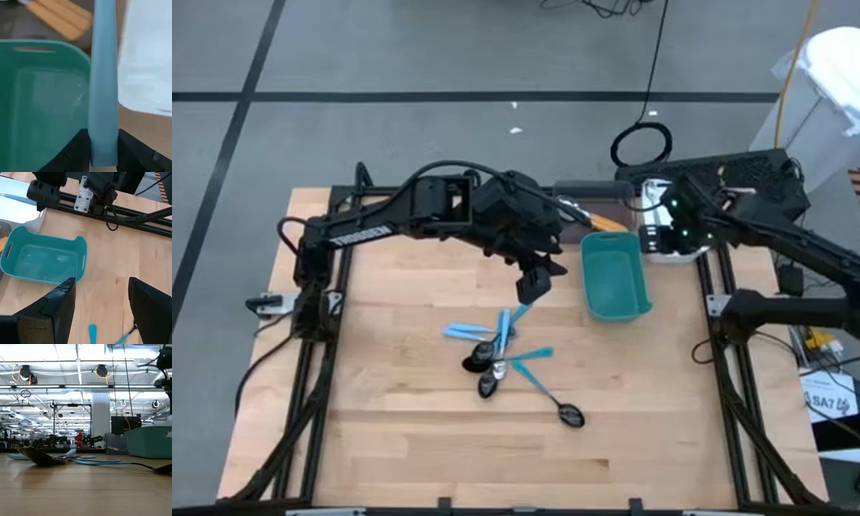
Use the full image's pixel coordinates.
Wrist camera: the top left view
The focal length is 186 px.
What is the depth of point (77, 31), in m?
0.22
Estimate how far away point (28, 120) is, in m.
0.27
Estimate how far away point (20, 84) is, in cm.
26.5
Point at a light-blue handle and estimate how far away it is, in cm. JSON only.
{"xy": [103, 80], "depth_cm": 9.6}
